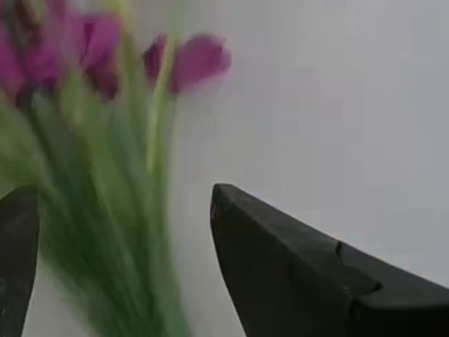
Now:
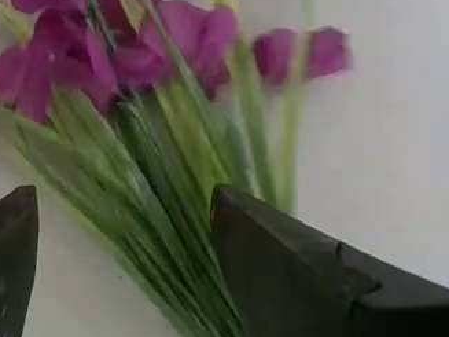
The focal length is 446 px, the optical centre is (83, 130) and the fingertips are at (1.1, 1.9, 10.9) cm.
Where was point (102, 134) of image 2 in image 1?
[13, 121]
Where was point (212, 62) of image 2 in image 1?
[100, 62]
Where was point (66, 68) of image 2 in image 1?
out of view
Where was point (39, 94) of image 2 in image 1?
out of view
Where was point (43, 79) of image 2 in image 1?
out of view
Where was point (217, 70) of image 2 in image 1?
[106, 70]
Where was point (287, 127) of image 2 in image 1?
[164, 121]
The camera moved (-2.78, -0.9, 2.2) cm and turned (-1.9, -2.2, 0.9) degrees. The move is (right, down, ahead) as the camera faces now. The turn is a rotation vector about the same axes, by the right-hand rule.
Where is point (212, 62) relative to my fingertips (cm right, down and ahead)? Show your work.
Match in image 1: (100, 62)
Lens distortion: small
With the camera's turn undone = (100, 62) rotated by (1.9, 2.2, -0.9) degrees = (116, 46)
Parallax in x = 116 - 212 = -96 px
Pixels from centre = 116 - 83 = 33 px
Depth = (focal length * move right - pixels from centre * move ahead) / parallax = (446 * (-2.78) - 33 * 2.2) / (-96) = (-1239.88 - 72.6) / (-96) = -1312.48 / (-96) = 13.7 cm
Right of the camera = (x - centre x) * depth / focal length = (212 - 83) * 13.7 / 446 = 4.0 cm
Down from the camera = (y - centre y) * depth / focal length = (62 - 130) * 13.7 / 446 = -2.1 cm
From the fingertips = (right, down, depth) - fingertips = (4.0, -2.1, 13.7) - (1.1, 1.9, 10.9) = (2.9, -4.0, 2.8) cm
If I closed now, would that point be between the fingertips? no
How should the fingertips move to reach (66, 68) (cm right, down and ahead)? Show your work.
Match in image 1: out of view, so can't triangulate
Estimated depth ≈ 13.7 cm
Right of the camera = (x - centre x) * depth / focal length = (66 - 83) * 13.7 / 446 = -0.5 cm
Down from the camera = (y - centre y) * depth / focal length = (68 - 130) * 13.7 / 446 = -1.9 cm
From the fingertips = (right, down, depth) - fingertips = (-0.5, -1.9, 13.7) - (1.1, 1.9, 10.9) = (-1.6, -3.8, 2.8) cm
If I closed now, would that point be between the fingertips? no
